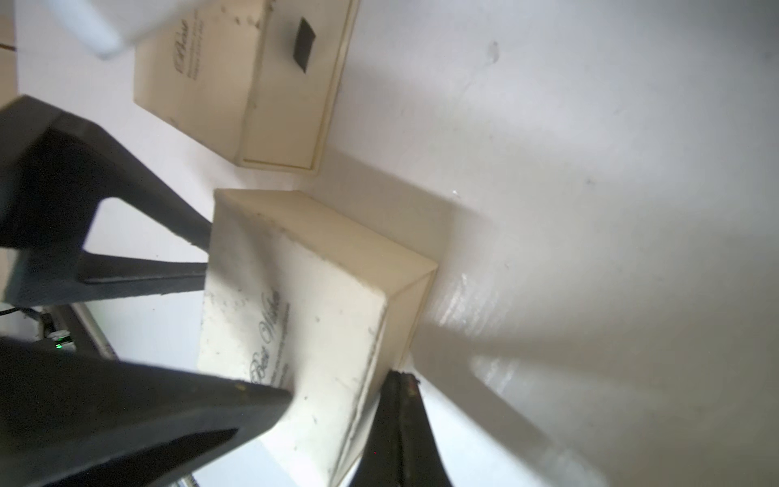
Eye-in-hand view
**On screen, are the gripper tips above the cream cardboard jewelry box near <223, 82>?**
No.

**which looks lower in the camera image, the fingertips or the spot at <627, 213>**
In the camera image, the fingertips appear lower than the spot at <627, 213>.

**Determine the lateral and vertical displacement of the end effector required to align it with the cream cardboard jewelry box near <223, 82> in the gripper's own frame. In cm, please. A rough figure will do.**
The in-plane displacement from the gripper axis to the cream cardboard jewelry box near <223, 82> amounts to 6cm to the left and 9cm up.

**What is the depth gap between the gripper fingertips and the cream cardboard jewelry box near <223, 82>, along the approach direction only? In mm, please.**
Projected onto the approach axis, the distance from the fingertips to the cream cardboard jewelry box near <223, 82> comes to 42mm.

